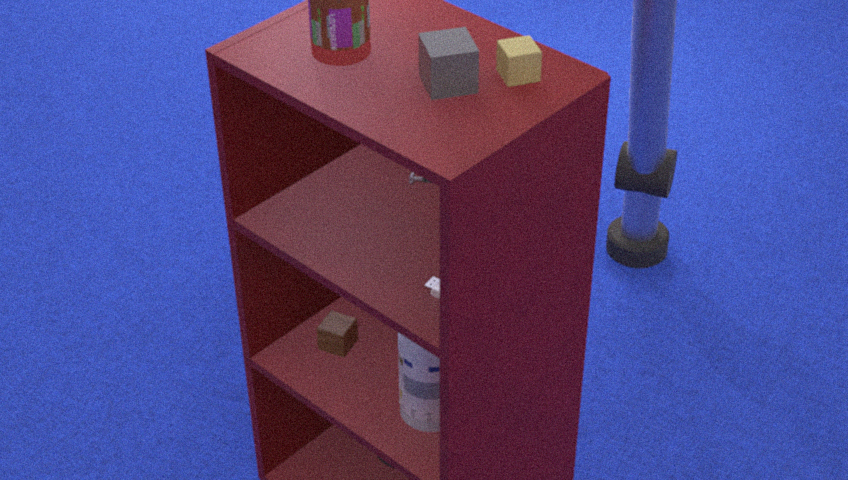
(1) What's the actual width across the block at x=337, y=333 in centimetres? Answer in a sentence.
Solution: In reality, the block at x=337, y=333 is 5 cm wide.
(2) Tell me if the cube at x=448, y=63 would slide into a 7.4 cm opening without touching the sides.
Solution: yes
(3) Camera distance of the block at x=337, y=333 in centimetres? Answer in a sentence.
Solution: Measured from the camera, the block at x=337, y=333 is 136 cm away.
